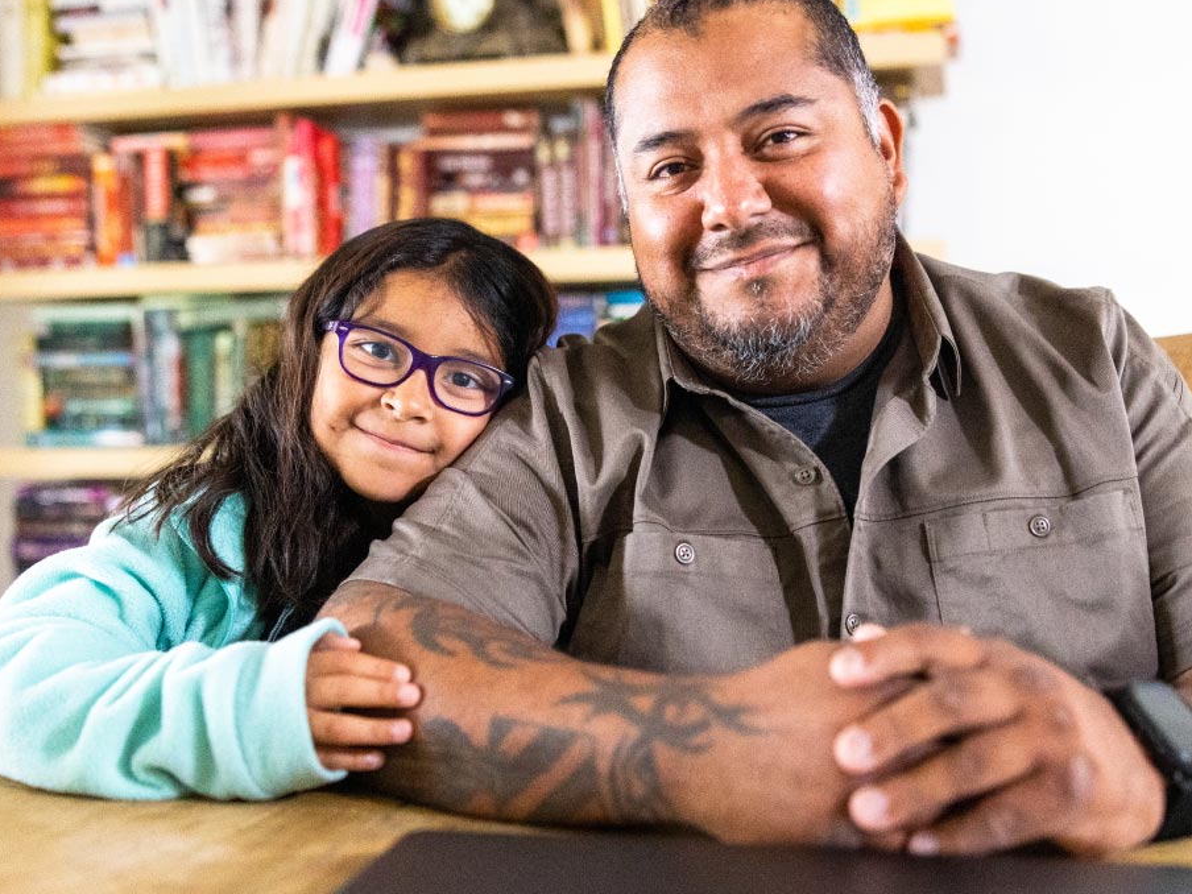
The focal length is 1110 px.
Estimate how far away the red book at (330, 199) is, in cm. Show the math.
Opposite edges: (326, 129), (332, 253)
True size ≈ 28.5 cm
Apparent size = √((332 - 326)² + (253 - 129)²) = 124 px
Depth = focal length · true size / apparent size = 1110 · 28.5 / 124 = 255.1 cm
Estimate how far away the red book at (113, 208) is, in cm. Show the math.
Opposite edges: (109, 151), (115, 265)
True size ≈ 27.1 cm
Apparent size = √((115 - 109)² + (265 - 151)²) = 114 px
Depth = focal length · true size / apparent size = 1110 · 27.1 / 114 = 263.9 cm
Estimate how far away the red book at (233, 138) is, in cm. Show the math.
Opposite edges: (187, 140), (278, 136)
True size ≈ 21.1 cm
Apparent size = √((278 - 187)² + (140 - 136)²) = 91 px
Depth = focal length · true size / apparent size = 1110 · 21.1 / 91 = 257.4 cm
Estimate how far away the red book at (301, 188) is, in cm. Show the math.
Opposite edges: (298, 118), (301, 257)
True size ≈ 31.7 cm
Apparent size = √((301 - 298)² + (257 - 118)²) = 139 px
Depth = focal length · true size / apparent size = 1110 · 31.7 / 139 = 253.1 cm
